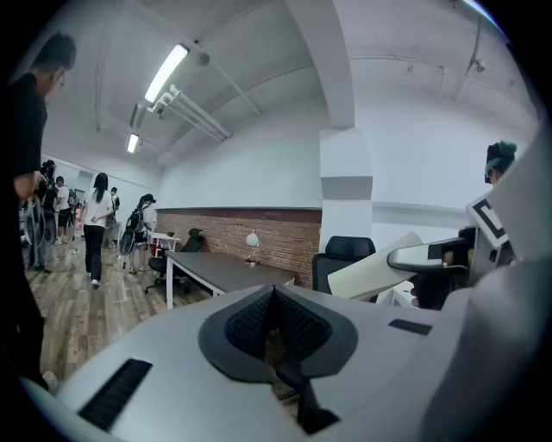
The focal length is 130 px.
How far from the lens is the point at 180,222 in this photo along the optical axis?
2819mm

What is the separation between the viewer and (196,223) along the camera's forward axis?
242.8 cm

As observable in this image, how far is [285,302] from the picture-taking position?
9.1 cm

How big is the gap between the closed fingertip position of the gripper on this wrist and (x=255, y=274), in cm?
109.0

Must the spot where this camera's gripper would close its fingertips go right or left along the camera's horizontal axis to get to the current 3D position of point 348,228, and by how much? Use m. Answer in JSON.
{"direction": "right", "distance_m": 0.605}

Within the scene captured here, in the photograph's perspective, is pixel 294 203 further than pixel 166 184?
No

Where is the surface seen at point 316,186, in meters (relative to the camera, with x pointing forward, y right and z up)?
(1.238, 0.424, 0.356)

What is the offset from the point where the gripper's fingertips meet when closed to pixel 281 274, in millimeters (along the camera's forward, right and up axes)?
(1078, 69, -454)

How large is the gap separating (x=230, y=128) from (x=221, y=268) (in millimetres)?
2584

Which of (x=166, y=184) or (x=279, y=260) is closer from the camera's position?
(x=279, y=260)

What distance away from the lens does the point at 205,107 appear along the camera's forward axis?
1832 millimetres

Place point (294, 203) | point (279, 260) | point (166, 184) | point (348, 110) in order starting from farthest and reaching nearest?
point (166, 184), point (279, 260), point (294, 203), point (348, 110)

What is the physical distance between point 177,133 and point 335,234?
13.478 feet

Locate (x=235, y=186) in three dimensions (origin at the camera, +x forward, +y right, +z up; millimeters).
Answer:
(1801, -554, 502)

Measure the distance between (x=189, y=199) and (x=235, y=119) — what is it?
73.62 inches

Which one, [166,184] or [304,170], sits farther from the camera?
[166,184]

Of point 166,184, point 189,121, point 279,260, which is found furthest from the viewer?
point 166,184

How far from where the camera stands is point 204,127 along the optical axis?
189.6 centimetres

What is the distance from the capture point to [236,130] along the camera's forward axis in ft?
6.87

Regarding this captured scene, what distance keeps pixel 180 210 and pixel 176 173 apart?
52.24 inches

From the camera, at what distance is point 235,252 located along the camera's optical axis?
1774 mm

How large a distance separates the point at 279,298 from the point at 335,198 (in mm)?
1143

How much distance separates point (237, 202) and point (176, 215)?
2503 millimetres

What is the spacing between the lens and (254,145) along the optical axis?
69.62 inches

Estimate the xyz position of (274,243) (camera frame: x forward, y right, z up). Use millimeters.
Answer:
(1506, 14, -259)

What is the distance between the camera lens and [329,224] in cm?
107.0

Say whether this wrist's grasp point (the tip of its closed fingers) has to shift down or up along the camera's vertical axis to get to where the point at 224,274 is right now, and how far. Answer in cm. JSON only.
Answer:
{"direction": "down", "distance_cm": 37.6}
